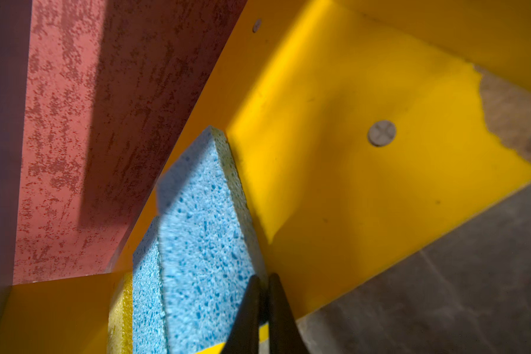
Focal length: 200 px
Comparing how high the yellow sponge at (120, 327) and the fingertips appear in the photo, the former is lower.
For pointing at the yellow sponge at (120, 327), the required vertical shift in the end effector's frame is down.
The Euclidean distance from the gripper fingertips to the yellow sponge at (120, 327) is 9.0 in.
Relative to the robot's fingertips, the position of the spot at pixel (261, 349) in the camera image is lower.
